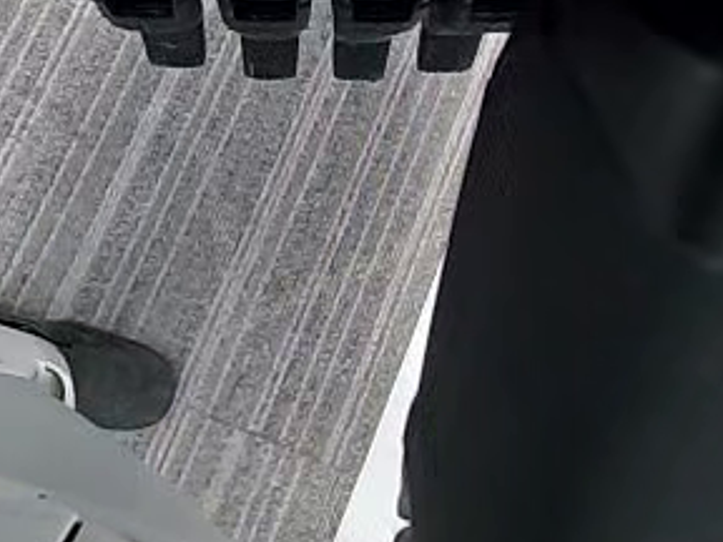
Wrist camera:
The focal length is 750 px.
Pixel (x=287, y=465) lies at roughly 625 mm from the camera.
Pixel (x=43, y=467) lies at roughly 140 mm from the camera.
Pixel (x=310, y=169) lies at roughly 630 mm from the camera.
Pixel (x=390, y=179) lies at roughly 652 mm from the camera.
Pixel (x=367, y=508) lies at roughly 606 mm from the camera.
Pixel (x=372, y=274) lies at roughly 647 mm from the camera.
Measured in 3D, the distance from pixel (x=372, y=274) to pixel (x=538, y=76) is 595 mm.
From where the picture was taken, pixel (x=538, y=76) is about 52 mm away.
